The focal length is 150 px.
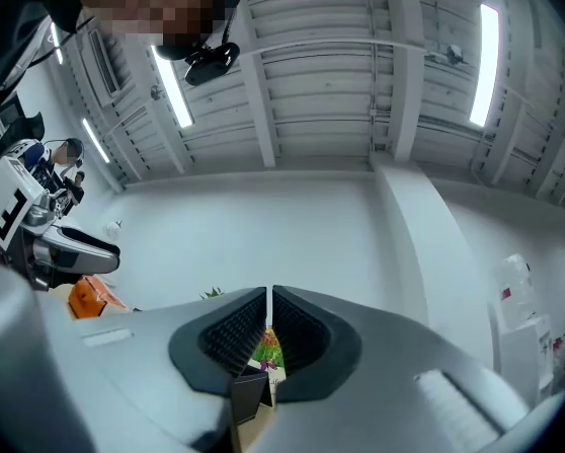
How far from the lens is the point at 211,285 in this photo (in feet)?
3.882

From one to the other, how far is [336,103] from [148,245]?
110.62 inches

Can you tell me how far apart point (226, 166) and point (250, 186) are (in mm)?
640

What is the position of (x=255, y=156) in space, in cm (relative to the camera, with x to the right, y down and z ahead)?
(-37.5, -98.9, 200.8)

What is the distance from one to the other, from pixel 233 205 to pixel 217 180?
674 millimetres

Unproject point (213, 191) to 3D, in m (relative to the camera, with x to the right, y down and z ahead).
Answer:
(-0.944, -0.477, 1.922)

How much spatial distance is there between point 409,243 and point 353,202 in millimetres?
688

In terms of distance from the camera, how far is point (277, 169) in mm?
1799

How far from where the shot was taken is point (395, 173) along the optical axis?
4.215 feet

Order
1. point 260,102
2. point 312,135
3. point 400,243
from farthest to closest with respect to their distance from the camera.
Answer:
point 312,135 → point 260,102 → point 400,243

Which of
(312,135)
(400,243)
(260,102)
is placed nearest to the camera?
(400,243)

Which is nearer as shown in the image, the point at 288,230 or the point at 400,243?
the point at 400,243

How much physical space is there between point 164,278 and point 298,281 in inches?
51.60

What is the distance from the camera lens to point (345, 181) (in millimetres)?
1633

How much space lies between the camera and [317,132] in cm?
163.0

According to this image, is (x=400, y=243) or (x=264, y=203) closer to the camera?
(x=400, y=243)

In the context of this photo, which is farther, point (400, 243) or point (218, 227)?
point (218, 227)

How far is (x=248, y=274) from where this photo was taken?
119.8 cm

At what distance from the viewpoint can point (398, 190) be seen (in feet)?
3.753

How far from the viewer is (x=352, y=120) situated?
143.1 cm

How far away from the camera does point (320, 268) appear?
3.660 feet

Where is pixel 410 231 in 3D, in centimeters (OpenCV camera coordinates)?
(87.1, 4.8, 88.3)

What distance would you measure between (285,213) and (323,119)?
3.898ft
